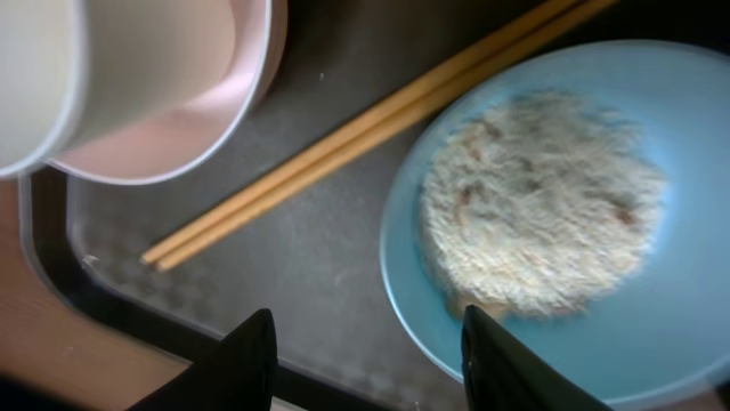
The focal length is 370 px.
Quick sanity check: is the rice-filled blue bowl seen at (x=690, y=298) closer than 23 centimeters to the end effector tips?
[A] No
[B] Yes

[B] Yes

Could you estimate how far the narrow brown tray seen at (x=298, y=263) is from the fingertips of the gripper?
[A] 21.0 centimeters
[B] 9.7 centimeters

[B] 9.7 centimeters

Give the distance from the end effector fingertips to the chopsticks seen at (x=365, y=126).
[A] 9.1 centimeters
[B] 5.2 centimeters

[A] 9.1 centimeters

